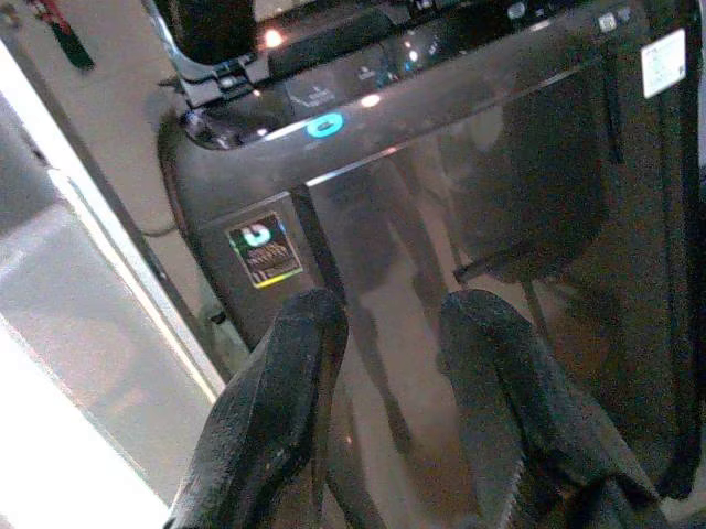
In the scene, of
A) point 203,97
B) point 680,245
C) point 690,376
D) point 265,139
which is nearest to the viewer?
point 265,139

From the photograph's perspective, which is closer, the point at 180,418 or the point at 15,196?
the point at 15,196

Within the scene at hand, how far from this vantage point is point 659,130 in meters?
0.425

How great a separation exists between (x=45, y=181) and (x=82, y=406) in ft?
0.402

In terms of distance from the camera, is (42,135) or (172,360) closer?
(42,135)

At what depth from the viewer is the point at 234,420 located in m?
0.062

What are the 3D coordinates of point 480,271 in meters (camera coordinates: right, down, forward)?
(0.114, 0.006, 0.411)

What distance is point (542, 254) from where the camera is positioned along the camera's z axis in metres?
0.426

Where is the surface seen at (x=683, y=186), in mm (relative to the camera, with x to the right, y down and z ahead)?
(338, -82, 460)

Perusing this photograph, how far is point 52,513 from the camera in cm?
20.8

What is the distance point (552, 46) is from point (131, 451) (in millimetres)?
401

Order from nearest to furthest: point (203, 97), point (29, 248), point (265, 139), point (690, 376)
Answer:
1. point (29, 248)
2. point (265, 139)
3. point (690, 376)
4. point (203, 97)

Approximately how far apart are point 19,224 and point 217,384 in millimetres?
170

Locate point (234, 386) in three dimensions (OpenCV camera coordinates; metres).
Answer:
(-0.019, 0.018, 0.068)

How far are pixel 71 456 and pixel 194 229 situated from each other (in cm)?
19.0

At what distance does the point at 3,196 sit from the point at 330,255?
0.218 meters

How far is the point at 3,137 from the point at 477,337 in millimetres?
258

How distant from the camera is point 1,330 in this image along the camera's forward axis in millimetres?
174

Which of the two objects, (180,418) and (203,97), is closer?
(180,418)

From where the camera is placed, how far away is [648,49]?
0.390 m

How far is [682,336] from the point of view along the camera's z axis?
1.780 feet

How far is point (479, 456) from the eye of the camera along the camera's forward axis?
0.075m

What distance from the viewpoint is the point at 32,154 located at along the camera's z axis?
0.236 meters
